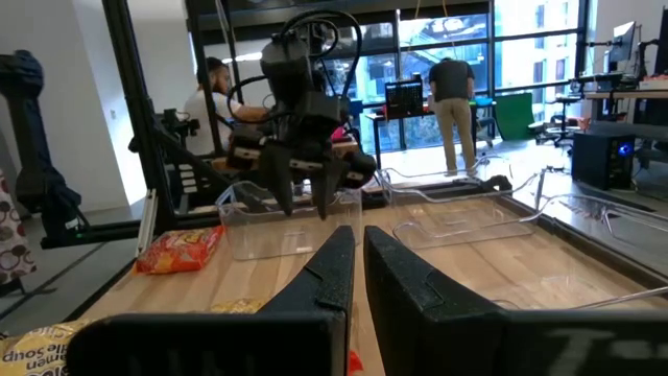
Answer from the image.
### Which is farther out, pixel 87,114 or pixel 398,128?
The more distant is pixel 398,128.

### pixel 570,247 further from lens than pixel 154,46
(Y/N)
N

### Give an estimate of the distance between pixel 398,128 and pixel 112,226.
I get 4016 mm.

